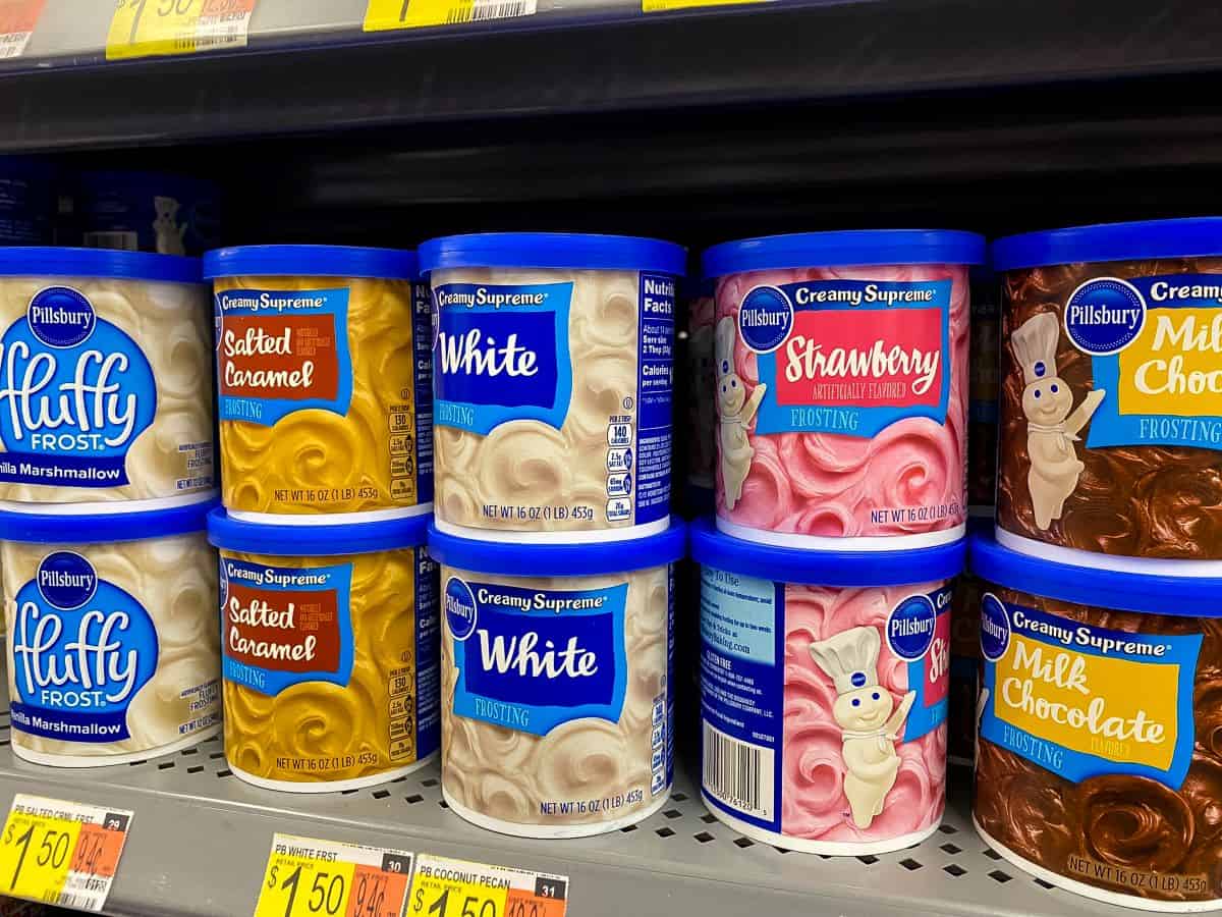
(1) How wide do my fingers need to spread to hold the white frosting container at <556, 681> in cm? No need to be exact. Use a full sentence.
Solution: The width of the white frosting container at <556, 681> is 9 cm.
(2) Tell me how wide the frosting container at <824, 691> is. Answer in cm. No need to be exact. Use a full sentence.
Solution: The frosting container at <824, 691> is approximately 10 cm in width.
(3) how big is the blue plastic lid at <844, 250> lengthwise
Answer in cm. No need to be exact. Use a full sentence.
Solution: The longest visible dimension of the blue plastic lid at <844, 250> is 9 cm.
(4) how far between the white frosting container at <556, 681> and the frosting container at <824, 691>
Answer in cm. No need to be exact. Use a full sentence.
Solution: The 3D distance between the white frosting container at <556, 681> and the frosting container at <824, 691> comes to 8 cm.
